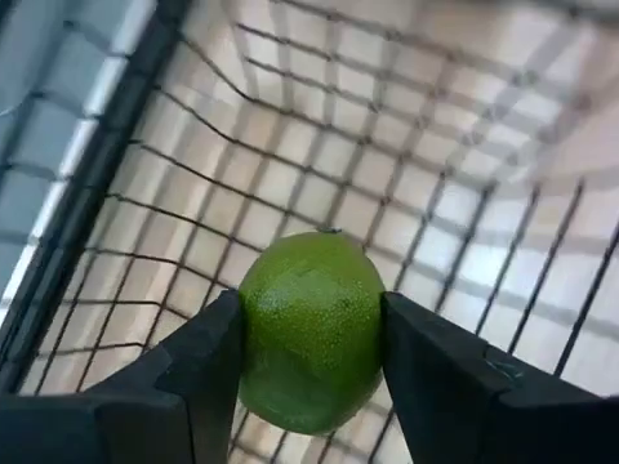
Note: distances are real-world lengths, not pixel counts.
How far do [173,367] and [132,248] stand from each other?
0.710ft

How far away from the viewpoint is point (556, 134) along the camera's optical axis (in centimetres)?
24.5

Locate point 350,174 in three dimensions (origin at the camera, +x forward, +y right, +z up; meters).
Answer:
(0.252, 0.024, 0.034)

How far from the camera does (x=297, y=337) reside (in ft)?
0.316

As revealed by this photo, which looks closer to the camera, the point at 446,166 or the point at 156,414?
the point at 156,414

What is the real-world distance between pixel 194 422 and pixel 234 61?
9.64 inches

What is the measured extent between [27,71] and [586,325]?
38.8cm

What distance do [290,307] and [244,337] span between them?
0.014 m

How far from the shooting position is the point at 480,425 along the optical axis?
2.52 inches

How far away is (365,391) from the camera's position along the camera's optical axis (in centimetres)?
10.3

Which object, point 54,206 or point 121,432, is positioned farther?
point 54,206

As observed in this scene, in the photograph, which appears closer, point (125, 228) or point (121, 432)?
point (121, 432)

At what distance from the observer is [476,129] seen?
0.814ft

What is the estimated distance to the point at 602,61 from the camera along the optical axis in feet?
0.803

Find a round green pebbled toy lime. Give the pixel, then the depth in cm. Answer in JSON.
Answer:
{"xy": [308, 329], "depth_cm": 9.6}

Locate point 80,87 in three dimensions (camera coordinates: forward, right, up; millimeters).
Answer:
(260, -149, 95)

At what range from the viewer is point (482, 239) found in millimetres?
244

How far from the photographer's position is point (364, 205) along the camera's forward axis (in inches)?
9.84
